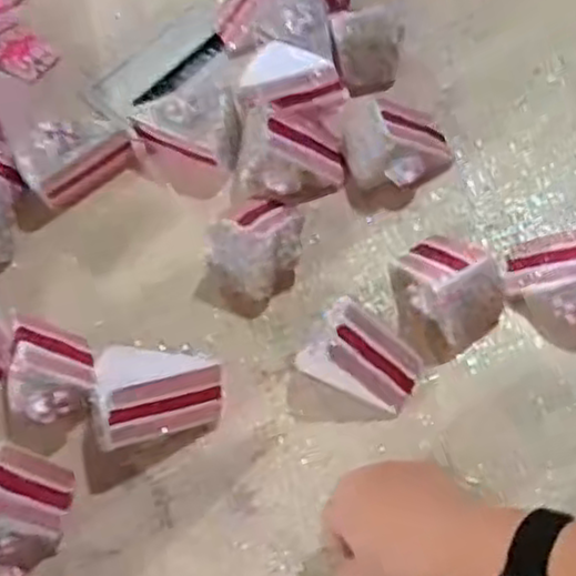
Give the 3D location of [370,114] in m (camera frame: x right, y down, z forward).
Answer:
(0.066, -0.137, 0.631)

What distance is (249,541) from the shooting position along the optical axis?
56.4 cm

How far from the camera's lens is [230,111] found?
673 millimetres

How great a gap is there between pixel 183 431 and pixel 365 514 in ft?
0.548

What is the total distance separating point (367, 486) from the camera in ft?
1.600

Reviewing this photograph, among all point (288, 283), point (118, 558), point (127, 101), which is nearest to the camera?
point (118, 558)

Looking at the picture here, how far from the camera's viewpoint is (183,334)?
0.636 metres

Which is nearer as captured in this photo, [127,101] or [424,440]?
[424,440]

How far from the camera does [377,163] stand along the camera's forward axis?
25.19 inches

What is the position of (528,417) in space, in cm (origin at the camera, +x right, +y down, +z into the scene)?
(18.0, 9.7, 58.6)

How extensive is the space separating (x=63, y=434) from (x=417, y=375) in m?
0.267

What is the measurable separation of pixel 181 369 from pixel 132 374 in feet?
0.115

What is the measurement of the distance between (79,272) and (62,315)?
0.040 m

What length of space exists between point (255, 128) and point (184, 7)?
0.206 meters

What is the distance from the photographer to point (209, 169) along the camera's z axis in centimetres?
68.0

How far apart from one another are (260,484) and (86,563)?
0.434 feet

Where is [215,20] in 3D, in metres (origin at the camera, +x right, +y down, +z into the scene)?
(-0.066, -0.250, 0.755)

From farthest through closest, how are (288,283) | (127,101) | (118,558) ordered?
(127,101) > (288,283) > (118,558)

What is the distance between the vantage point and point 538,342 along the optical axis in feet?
1.959

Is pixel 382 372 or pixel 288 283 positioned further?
pixel 288 283

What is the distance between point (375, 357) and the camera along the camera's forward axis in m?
0.576

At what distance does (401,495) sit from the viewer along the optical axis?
1.576 feet

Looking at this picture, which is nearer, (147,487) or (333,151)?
(147,487)
